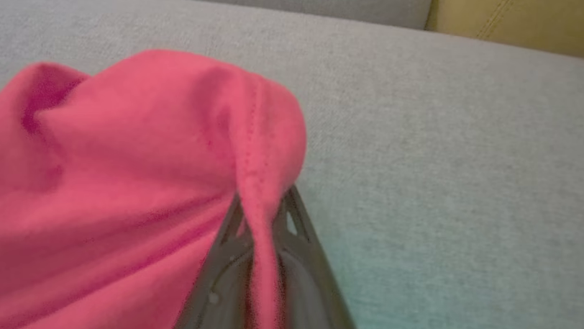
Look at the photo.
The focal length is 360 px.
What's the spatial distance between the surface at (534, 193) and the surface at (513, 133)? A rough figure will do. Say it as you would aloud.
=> Three centimetres.
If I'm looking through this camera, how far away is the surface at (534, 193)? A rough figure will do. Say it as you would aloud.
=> Seventeen centimetres.
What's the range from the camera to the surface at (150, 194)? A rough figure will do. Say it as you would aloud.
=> Twelve centimetres.
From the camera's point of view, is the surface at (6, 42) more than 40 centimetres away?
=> No.
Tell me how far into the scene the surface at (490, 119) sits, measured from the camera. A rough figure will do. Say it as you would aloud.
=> Nineteen centimetres.
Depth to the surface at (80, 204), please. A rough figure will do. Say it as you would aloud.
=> Thirteen centimetres.
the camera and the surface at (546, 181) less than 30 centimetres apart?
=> Yes.
